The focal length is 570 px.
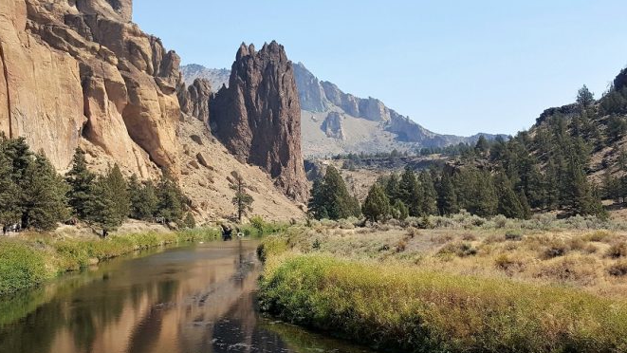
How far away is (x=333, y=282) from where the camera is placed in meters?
28.7

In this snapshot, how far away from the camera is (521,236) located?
40732mm

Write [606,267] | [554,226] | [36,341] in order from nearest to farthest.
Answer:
1. [36,341]
2. [606,267]
3. [554,226]

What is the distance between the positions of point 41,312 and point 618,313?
27623mm

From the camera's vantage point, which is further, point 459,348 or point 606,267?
point 606,267

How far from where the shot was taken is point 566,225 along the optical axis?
54186 millimetres

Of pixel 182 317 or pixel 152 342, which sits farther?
pixel 182 317

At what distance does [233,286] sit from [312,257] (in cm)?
830

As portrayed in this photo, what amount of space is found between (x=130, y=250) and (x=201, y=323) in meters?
43.6

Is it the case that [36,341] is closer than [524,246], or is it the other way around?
[36,341]

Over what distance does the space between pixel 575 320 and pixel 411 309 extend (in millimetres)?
6193

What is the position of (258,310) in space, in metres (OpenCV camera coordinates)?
(-3.14, 7.59, 32.24)

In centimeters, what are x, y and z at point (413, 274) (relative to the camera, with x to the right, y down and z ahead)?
(455, 453, 2676)

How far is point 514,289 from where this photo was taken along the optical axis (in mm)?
22093

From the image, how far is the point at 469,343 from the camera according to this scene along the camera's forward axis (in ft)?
66.8

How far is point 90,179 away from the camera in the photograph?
70497mm

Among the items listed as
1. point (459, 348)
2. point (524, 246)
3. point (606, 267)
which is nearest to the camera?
point (459, 348)

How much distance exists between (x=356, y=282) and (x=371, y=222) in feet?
170

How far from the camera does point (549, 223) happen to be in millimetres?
55758

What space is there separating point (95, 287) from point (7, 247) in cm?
755

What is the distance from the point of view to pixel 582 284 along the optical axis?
27857 mm

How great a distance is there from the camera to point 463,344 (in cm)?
2046

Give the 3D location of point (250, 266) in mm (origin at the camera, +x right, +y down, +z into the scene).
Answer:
(-6014, 8546, 54347)
